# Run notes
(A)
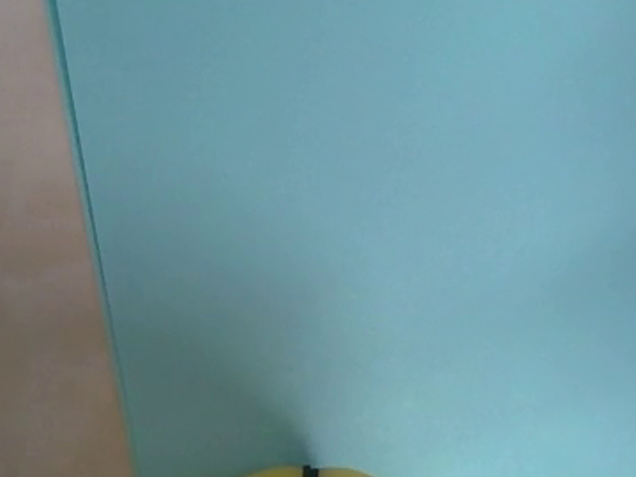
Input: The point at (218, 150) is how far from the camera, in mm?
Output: Around 85 millimetres.
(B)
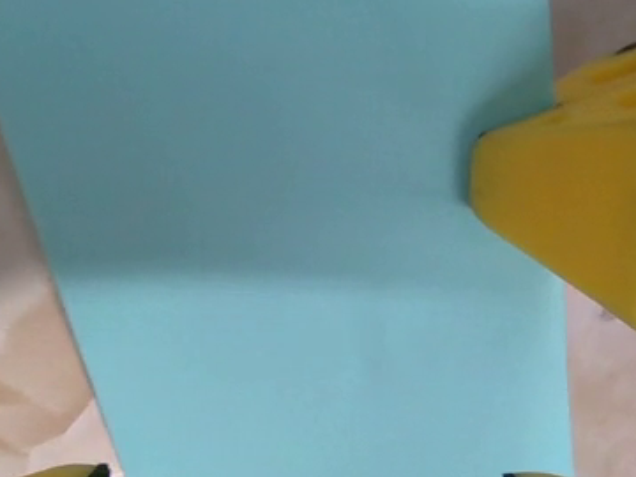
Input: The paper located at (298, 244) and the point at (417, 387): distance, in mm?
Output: Around 42 millimetres.
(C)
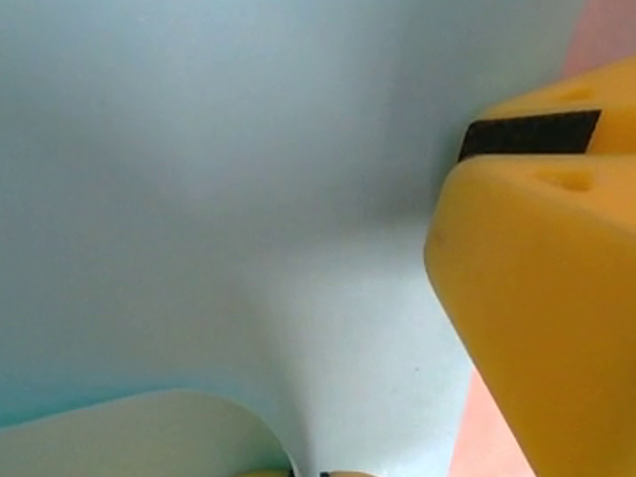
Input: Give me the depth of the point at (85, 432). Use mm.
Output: Around 73 millimetres.
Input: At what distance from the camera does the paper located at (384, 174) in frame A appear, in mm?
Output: Around 96 millimetres.
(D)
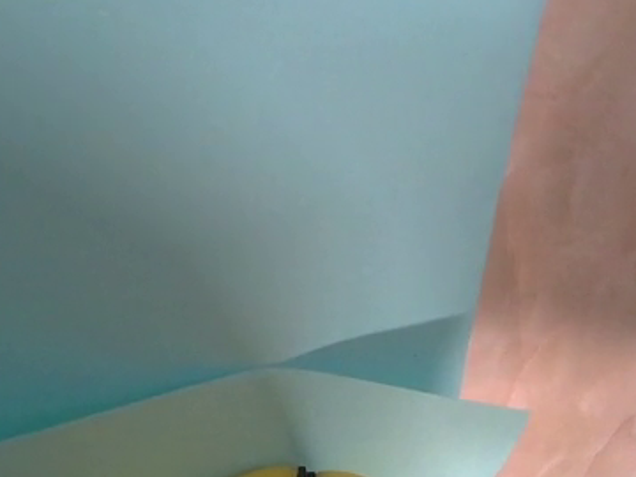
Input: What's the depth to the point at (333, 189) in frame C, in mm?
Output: Around 85 millimetres.
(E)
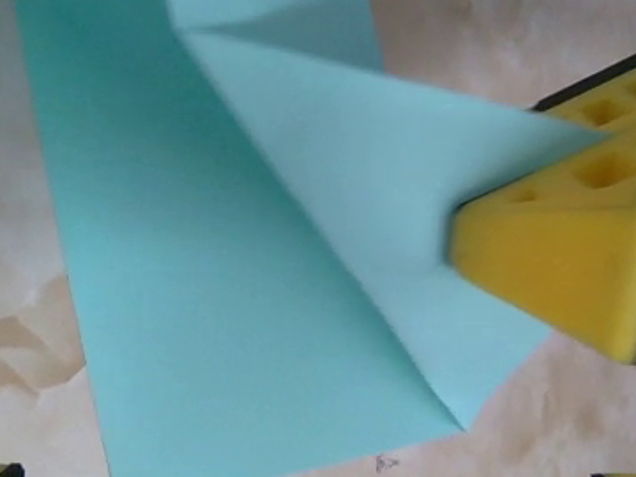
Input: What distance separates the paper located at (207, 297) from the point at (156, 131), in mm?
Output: Around 50 millimetres.
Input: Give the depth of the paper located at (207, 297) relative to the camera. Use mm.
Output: Around 203 millimetres.
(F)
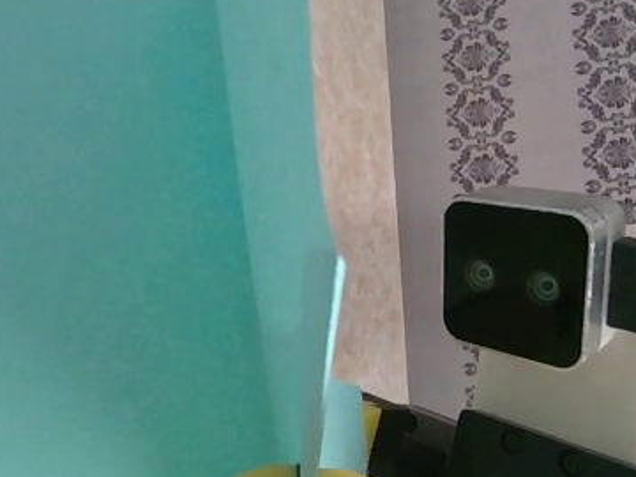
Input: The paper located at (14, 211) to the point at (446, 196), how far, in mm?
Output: Around 614 millimetres.
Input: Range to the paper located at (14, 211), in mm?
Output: Around 171 millimetres.
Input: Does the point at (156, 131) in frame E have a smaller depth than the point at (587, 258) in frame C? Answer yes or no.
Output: No.
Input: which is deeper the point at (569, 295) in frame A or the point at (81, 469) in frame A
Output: The point at (569, 295) in frame A.
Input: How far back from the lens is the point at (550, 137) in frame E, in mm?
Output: Around 136 millimetres.
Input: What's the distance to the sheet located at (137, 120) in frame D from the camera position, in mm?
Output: Around 70 millimetres.
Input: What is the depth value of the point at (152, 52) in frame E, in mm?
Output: Around 196 millimetres.
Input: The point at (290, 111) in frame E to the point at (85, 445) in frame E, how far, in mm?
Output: Around 105 millimetres.
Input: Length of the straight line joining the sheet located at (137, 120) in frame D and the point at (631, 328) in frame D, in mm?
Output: Around 118 millimetres.
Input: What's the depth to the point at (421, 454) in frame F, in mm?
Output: Around 203 millimetres.
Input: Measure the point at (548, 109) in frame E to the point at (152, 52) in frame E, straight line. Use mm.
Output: Around 109 millimetres.
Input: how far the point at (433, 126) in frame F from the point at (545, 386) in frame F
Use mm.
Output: Around 596 millimetres.
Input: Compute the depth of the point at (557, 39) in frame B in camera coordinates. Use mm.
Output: Around 194 millimetres.
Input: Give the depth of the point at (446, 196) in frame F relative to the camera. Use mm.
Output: Around 746 millimetres.
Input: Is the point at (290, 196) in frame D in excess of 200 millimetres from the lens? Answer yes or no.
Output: No.
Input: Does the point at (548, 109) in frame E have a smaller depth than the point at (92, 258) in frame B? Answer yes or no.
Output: No.
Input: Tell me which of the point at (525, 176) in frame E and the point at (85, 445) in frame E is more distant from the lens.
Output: The point at (85, 445) in frame E.
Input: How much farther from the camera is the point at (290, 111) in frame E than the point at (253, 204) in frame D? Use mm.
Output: 47 millimetres.
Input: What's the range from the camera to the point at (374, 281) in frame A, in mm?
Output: Around 97 millimetres.
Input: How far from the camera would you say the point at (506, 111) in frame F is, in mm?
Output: Around 726 millimetres.
